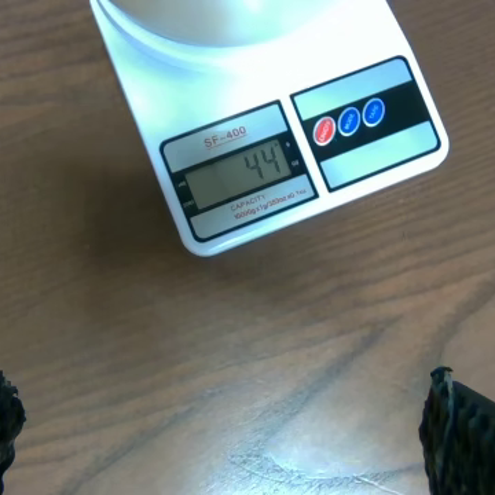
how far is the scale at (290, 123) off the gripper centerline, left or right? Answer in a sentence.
Lining my fingers up with the scale takes a sideways move of 36 mm to the right.

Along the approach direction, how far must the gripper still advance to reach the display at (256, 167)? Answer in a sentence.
Along the gripper's pointing direction, the display at (256, 167) lies ahead of the fingertips by 152 mm.

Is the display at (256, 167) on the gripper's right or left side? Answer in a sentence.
Relative to my fingers, the display at (256, 167) is on my right.

